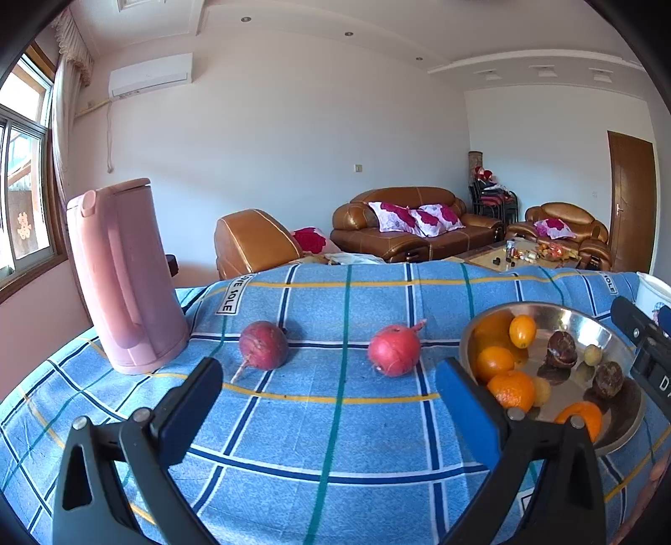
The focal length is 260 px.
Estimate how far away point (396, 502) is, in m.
0.12
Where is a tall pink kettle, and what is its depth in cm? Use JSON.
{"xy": [138, 318], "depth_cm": 23.3}
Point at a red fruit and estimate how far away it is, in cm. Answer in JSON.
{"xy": [394, 349], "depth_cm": 21.7}
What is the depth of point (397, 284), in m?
0.31
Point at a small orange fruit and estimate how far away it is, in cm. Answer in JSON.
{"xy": [523, 326], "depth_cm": 23.0}
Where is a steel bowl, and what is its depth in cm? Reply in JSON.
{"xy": [485, 333], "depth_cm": 24.3}
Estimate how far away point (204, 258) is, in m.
2.17
